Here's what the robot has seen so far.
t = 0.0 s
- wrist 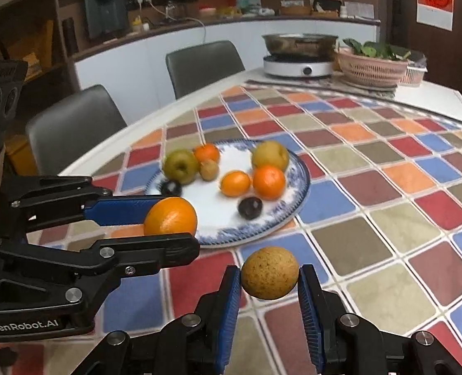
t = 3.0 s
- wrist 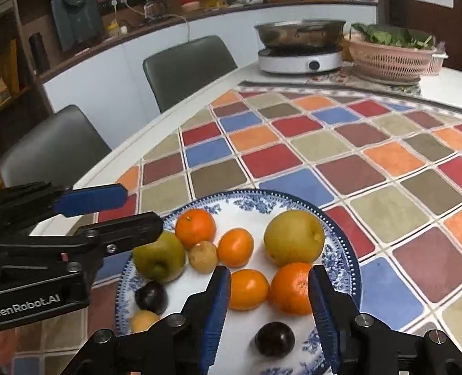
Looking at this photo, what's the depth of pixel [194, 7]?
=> 1374 millimetres or so.
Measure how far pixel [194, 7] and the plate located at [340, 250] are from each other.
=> The distance is about 1759 millimetres.
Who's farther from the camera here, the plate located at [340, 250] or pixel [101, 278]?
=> That would be pixel [101, 278].
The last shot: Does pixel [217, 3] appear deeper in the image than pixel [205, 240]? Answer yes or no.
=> Yes
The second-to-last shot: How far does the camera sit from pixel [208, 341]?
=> I'd estimate 71 millimetres.
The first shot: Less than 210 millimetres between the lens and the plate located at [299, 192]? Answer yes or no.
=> No
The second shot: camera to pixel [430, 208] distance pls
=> Pixel [430, 208] sits about 210 millimetres away.
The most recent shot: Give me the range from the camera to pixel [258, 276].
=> 179 millimetres from the camera.
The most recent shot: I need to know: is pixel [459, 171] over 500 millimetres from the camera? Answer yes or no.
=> No
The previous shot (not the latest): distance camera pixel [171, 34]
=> About 1134 millimetres.
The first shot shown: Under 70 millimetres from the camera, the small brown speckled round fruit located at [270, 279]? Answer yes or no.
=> No
